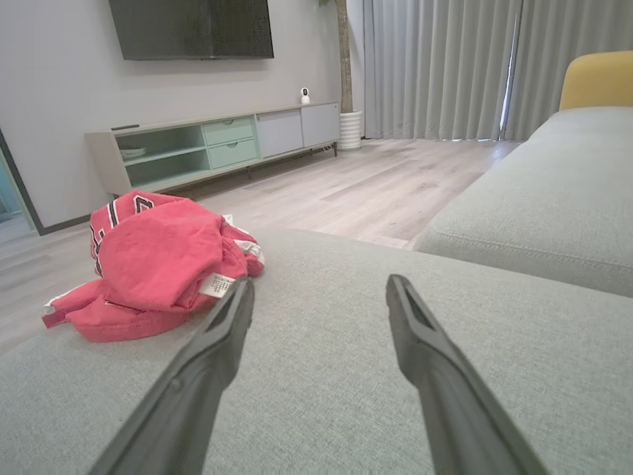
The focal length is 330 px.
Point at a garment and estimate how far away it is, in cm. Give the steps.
Location: (164, 242)
Edge pixels: (128, 338), (196, 204)
Size in pixels = √((196 - 128)² + (338 - 204)²) = 150 px
Actual size ≈ 15.9 cm
Distance = focal length × actual size / size in pixels = 330 × 15.9 / 150 = 35.0 cm
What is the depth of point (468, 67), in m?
3.16
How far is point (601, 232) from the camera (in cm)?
46.9
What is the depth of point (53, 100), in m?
1.77
